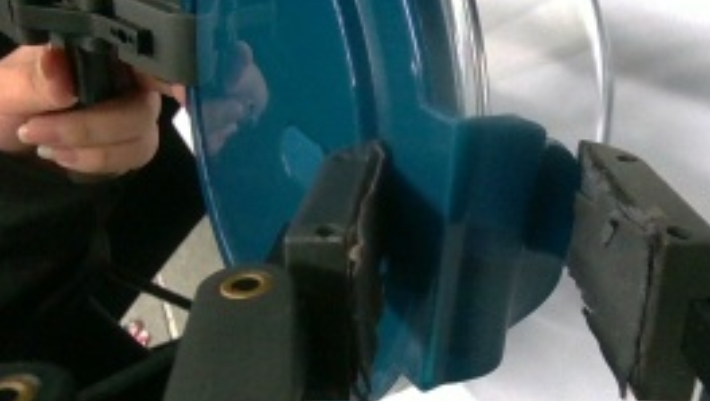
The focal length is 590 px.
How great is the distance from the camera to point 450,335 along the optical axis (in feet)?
0.290

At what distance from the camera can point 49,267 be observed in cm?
38.6

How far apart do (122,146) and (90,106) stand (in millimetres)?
25

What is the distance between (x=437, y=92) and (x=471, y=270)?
26mm

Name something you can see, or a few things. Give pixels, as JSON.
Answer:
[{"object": "glass bowl", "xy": [523, 4]}]

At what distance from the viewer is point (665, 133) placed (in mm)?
192

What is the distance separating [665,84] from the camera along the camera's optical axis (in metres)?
0.200

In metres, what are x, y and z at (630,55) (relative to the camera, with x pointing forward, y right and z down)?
(0.217, 0.109, -0.057)

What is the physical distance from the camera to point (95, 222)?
15.00 inches

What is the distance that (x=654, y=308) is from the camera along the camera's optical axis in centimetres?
7.0

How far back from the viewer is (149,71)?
0.668 feet

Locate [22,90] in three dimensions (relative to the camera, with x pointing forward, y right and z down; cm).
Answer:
(26.0, -14.0, -4.7)

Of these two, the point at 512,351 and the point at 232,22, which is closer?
the point at 232,22

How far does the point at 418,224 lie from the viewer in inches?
3.39

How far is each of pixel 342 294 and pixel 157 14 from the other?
0.156 m

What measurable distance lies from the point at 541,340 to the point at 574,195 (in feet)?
0.371

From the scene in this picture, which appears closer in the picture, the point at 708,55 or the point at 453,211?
the point at 453,211
